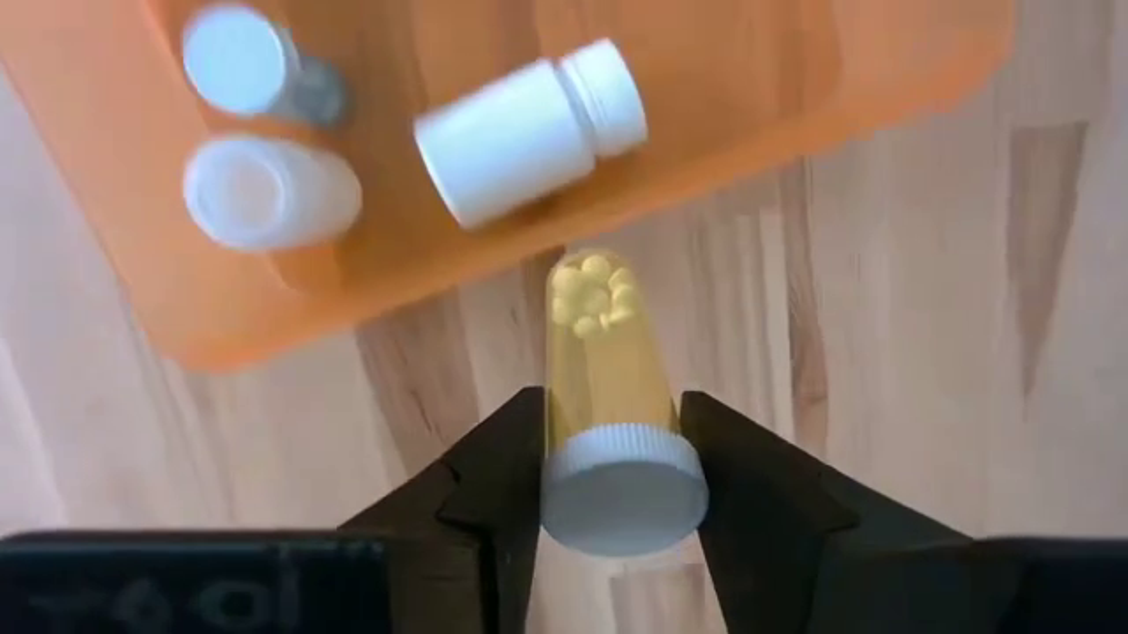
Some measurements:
Operator: Quick check: width of the pill bottle at (515, 141), in cm?
Robot: 3.8
Operator: what depth is the yellow pill vial at
I need it in cm.
Robot: 8.3
Operator: I need the length of the pill bottle at (515, 141). I need it in cm.
Robot: 7.1
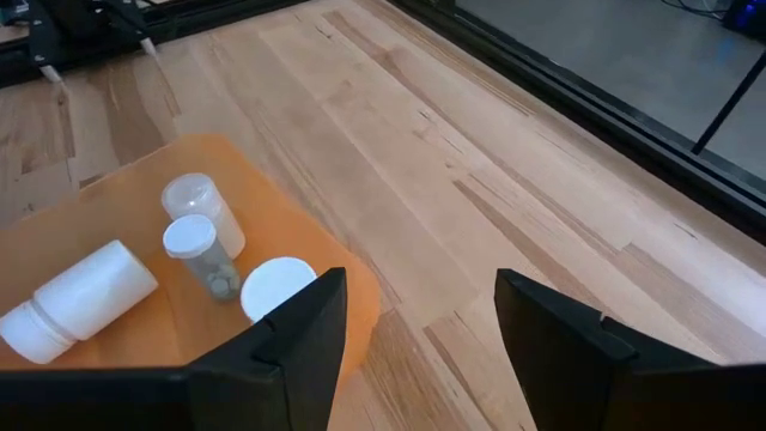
Operator: Quick check: width of the white cap at (189, 232), in cm?
Robot: 2.7
Operator: what depth is the white cap at (189, 232) at
I need it in cm.
Robot: 21.3
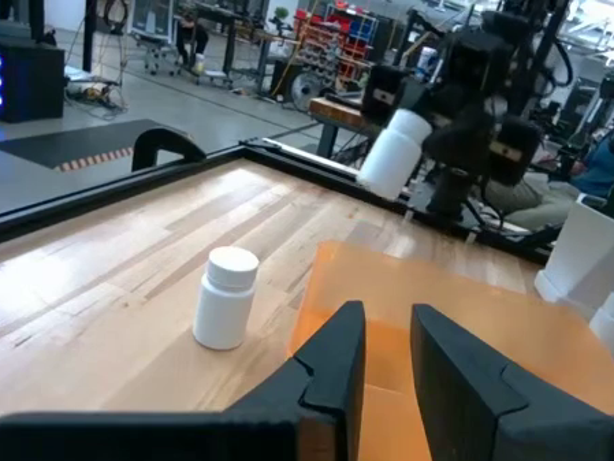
Operator: Quick check: width of the bottle at (231, 266), in cm?
Robot: 3.6
Operator: what depth is the bottle at (231, 266) at
I need it in cm.
Robot: 31.0
